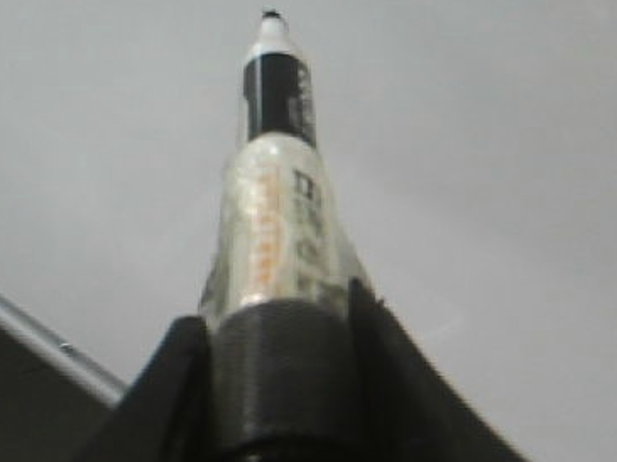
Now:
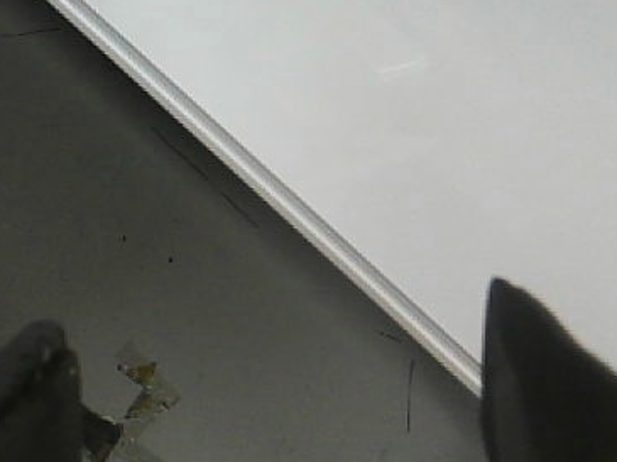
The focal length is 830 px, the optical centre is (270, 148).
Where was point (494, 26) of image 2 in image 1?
[531, 318]
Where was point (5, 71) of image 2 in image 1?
[26, 414]
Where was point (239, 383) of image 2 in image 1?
out of view
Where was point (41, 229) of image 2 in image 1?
out of view
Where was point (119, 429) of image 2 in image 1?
out of view
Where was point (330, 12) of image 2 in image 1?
hidden
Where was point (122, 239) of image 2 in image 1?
out of view
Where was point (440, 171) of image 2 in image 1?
out of view
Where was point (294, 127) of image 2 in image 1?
out of view
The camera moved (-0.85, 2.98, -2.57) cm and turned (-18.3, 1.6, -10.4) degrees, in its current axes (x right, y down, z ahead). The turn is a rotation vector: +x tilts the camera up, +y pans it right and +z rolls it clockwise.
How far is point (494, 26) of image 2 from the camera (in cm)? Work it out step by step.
Match in image 1: (531, 318)
Lens distortion: small
With the camera's turn undone = (531, 318) rotated by (18.3, -1.6, 10.4) degrees = (490, 92)
Disparity in y = 92 - 26 = 66 px
Pixels from centre = 92 - 148 = -56 px
Depth = (focal length * move down - pixels from centre * move ahead) / disparity = (830 * 2.98 - (-56) * (-2.57)) / 66 = (2473.4 - 143.92) / 66 = 2329.48 / 66 = 35.3 cm
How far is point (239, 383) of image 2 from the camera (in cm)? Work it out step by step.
Match in image 1: out of view, so can't triangulate
Estimated depth ≈ 107.9 cm
